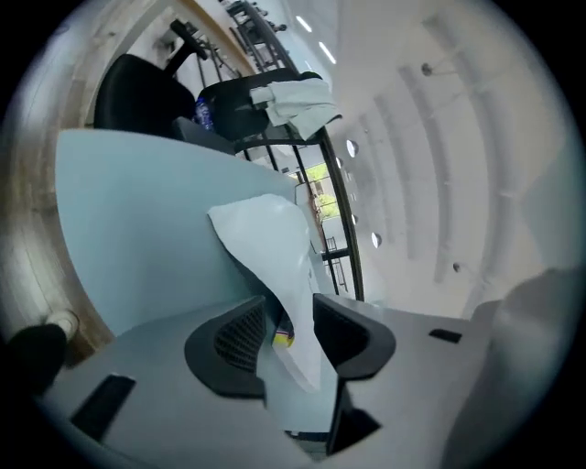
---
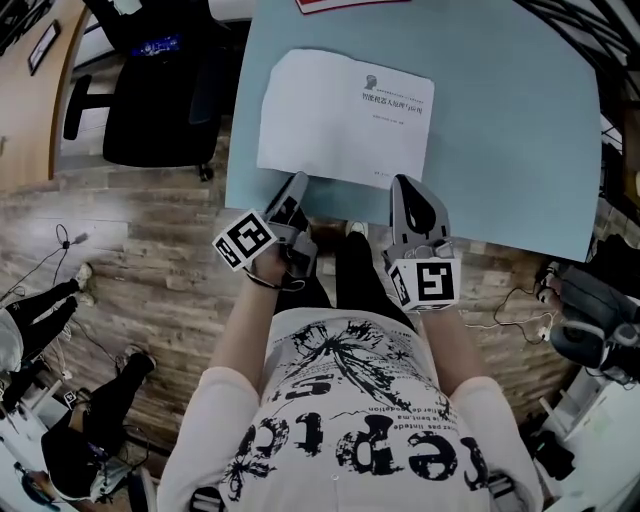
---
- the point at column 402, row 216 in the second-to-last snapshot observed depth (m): 3.98
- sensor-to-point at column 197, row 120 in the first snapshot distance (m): 0.43
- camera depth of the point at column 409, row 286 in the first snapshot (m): 3.40
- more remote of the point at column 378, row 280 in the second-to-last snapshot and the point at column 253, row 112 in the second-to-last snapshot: point at column 378, row 280 in the second-to-last snapshot
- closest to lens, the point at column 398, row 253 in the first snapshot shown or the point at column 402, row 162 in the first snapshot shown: point at column 402, row 162 in the first snapshot shown
